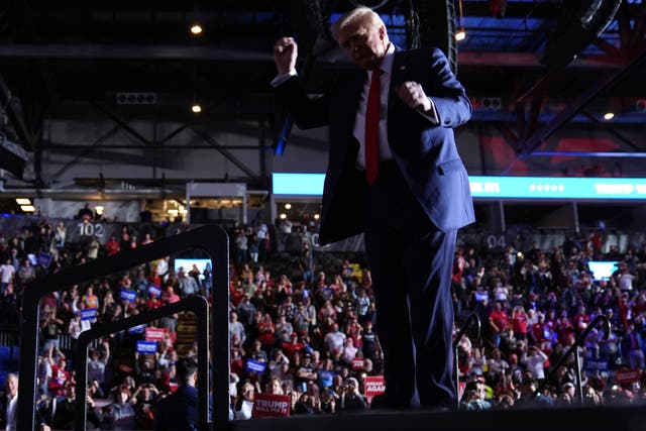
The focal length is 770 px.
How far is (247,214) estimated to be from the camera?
23.0 meters

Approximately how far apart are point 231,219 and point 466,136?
27.1 ft

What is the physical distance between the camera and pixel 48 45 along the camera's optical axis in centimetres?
1700

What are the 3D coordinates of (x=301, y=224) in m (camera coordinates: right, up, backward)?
(-0.62, -0.26, -22.05)

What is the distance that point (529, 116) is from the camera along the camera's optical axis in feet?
67.0

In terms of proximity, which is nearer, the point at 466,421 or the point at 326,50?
the point at 466,421

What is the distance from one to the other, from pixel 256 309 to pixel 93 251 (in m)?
4.74

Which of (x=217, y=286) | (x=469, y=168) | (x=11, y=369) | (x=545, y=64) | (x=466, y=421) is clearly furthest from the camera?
(x=469, y=168)

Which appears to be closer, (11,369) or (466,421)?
(466,421)

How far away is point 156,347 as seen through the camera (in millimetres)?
10609

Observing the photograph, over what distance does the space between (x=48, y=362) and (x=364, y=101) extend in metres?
8.26

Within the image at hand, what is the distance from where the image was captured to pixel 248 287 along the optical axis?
1505cm

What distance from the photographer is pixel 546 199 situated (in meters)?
24.1

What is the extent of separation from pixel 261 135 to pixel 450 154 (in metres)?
21.8

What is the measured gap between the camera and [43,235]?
656 inches

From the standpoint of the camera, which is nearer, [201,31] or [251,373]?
[251,373]

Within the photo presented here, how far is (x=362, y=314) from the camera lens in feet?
48.0

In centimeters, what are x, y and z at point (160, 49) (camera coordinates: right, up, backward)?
(-364, 372, -1720)

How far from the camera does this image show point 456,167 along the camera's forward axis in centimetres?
225

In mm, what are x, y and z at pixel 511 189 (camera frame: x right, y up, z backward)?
(5849, 815, -23812)

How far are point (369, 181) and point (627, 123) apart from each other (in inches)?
991

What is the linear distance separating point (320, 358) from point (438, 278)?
1066cm

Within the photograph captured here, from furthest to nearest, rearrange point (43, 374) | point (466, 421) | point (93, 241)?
point (93, 241)
point (43, 374)
point (466, 421)
